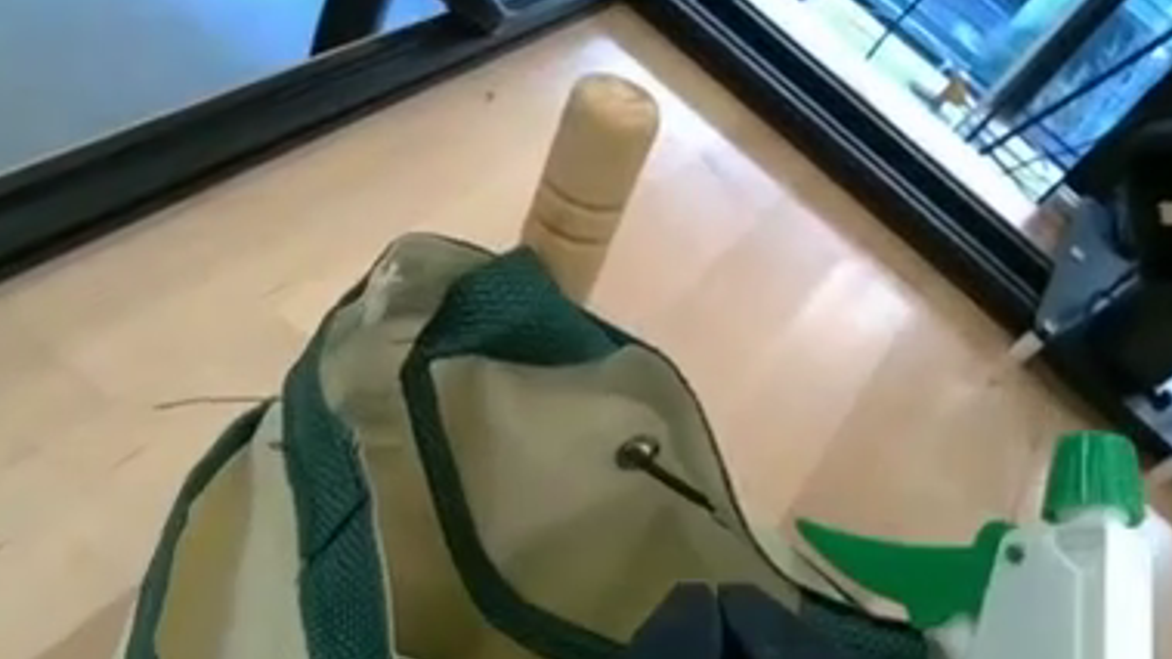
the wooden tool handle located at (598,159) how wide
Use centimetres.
~1.7 centimetres.

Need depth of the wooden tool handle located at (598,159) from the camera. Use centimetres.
~18.9 centimetres.

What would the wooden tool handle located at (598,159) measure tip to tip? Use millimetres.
~39 millimetres.

